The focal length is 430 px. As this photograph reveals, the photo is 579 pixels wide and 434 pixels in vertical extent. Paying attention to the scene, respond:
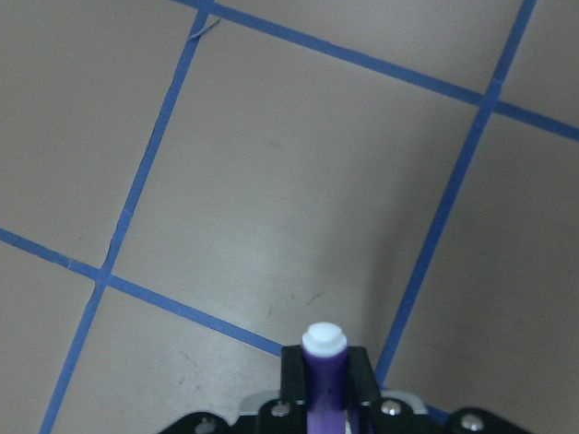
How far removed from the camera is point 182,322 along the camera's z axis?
0.351 metres

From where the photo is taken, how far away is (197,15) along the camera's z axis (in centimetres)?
35.4

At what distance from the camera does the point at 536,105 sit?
1.079 feet

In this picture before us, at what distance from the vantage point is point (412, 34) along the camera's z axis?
0.338 m

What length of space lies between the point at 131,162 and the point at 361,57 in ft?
0.679

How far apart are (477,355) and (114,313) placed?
0.294m

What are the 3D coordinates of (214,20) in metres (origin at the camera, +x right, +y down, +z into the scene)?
(-0.062, -0.161, 0.352)

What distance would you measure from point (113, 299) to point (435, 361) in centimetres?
26.6

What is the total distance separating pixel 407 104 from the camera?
1.108ft

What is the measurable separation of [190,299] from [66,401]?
13.8cm

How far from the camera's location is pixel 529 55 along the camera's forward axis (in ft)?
1.081

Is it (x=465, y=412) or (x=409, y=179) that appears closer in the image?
(x=465, y=412)

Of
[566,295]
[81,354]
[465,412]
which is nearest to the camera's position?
[465,412]

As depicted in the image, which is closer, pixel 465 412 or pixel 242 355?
pixel 465 412

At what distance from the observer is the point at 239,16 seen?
35.1cm

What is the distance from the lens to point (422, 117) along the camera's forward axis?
13.25 inches

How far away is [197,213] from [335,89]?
0.490 feet

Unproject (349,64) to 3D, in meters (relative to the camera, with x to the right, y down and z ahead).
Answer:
(0.048, -0.121, 0.342)

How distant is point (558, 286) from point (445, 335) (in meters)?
0.093

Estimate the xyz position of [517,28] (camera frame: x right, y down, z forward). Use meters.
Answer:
(0.177, -0.146, 0.331)

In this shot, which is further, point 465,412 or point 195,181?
point 195,181

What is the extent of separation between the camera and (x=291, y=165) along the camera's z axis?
0.345 m

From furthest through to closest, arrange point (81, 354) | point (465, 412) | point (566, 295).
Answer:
point (81, 354), point (566, 295), point (465, 412)
